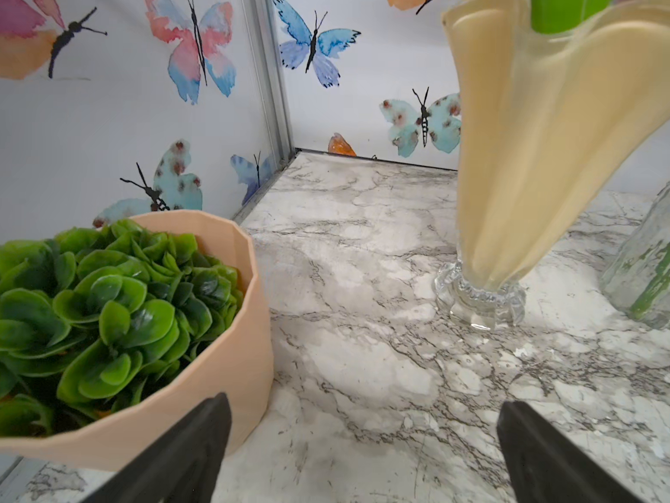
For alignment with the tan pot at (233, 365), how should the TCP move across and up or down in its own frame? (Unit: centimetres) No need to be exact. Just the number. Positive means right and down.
(-7, 3)

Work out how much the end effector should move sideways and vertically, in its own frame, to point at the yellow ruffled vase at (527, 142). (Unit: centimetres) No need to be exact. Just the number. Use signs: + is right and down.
(9, -7)

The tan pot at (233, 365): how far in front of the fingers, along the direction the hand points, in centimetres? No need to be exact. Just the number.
5

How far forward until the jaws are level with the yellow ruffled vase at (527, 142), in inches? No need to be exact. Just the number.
4

